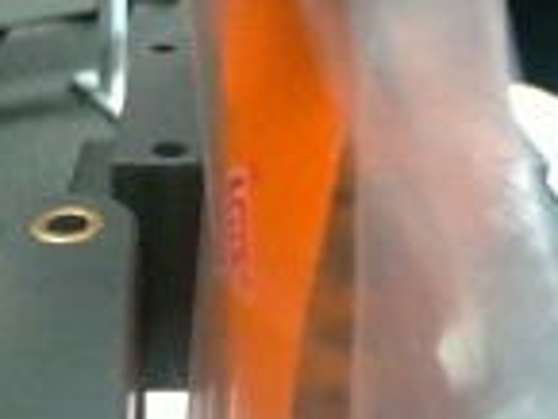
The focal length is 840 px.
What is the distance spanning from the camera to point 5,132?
72.79 inches

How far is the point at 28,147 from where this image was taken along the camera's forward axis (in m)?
1.807

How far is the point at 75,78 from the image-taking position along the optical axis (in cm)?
207.9

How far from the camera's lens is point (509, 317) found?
60mm

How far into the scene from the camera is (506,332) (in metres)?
0.060

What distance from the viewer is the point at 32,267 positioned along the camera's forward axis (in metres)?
0.073

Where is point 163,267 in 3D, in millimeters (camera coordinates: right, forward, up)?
(-12, 90, -6)

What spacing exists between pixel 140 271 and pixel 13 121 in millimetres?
1923

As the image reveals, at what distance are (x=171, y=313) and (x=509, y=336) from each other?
42 millimetres

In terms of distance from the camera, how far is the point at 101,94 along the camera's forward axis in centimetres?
197.2

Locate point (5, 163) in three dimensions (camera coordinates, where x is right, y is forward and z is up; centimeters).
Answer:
(-58.1, 174.9, 9.8)

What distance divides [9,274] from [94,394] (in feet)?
0.057

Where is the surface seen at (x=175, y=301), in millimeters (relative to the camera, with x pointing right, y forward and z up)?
(-11, 91, -10)

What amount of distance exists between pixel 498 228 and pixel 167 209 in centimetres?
4.0

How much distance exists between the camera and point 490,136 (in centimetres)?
6.1

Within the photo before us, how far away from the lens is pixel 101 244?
7.7 cm
